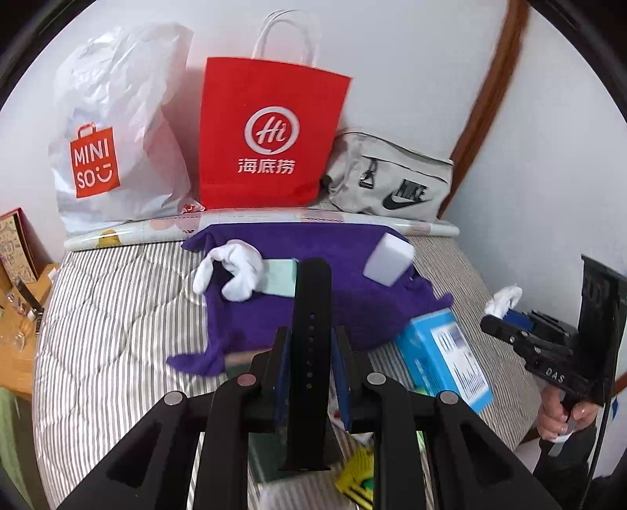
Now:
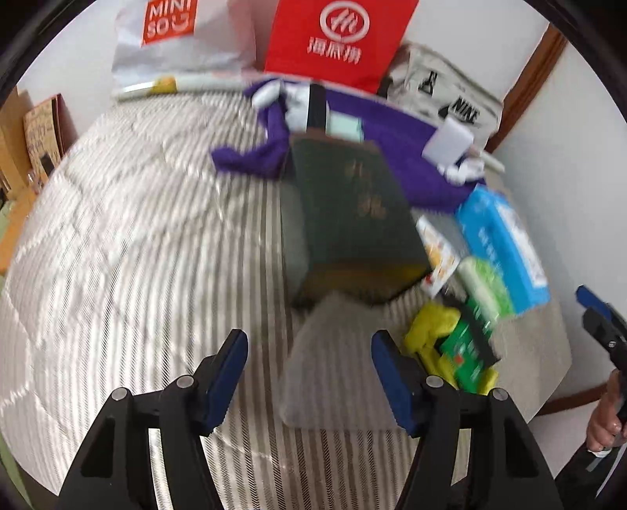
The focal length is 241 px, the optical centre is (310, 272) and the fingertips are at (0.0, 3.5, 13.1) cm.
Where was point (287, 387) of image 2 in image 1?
out of view
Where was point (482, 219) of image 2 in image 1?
[419, 351]
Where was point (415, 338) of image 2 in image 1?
[342, 485]
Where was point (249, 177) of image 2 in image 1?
[203, 376]
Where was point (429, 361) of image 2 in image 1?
[356, 496]
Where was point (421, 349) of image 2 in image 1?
[348, 491]
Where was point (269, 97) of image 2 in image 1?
[205, 279]
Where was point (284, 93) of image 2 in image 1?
[219, 261]
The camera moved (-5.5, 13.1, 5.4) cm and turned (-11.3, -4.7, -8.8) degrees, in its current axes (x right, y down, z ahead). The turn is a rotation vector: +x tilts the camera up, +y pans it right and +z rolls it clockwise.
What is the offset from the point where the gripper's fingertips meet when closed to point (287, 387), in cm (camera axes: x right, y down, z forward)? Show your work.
Same point in image 1: out of view, so can't triangulate
Depth by eye: about 13.7 cm
Right of the camera: about -1.4 cm
Down from the camera: about 7.1 cm
Offset = (right, down, depth) - fingertips = (-1.4, 7.1, 13.7) - (0.0, 3.5, 13.1) = (-1.4, 3.6, 0.6) cm
Between the fingers? no
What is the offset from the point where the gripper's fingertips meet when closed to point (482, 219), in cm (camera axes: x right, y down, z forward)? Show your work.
Same point in image 1: (419, 351)
Lens distortion: too large to triangulate
Depth by eye: about 22.5 cm
Right of the camera: about 20.3 cm
Down from the camera: about -6.3 cm
Offset = (right, down, depth) - fingertips = (20.3, -6.3, 22.5) - (0.0, 3.5, 13.1) = (20.3, -9.8, 9.4) cm
Between the fingers? no
